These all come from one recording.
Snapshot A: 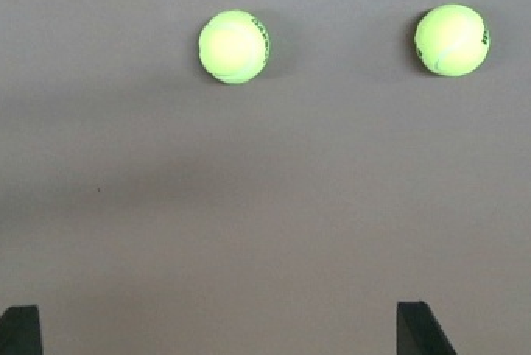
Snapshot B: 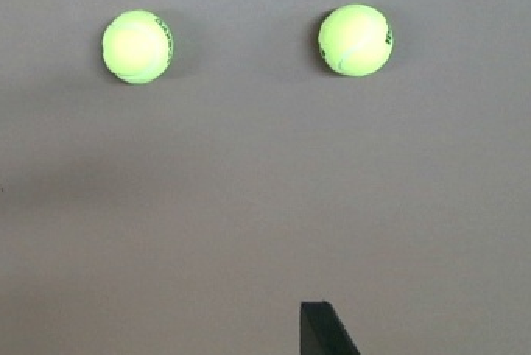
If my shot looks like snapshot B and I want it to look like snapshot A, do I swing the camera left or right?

left

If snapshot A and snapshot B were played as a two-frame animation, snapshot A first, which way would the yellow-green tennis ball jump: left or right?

left

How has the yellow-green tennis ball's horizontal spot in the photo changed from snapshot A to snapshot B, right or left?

left

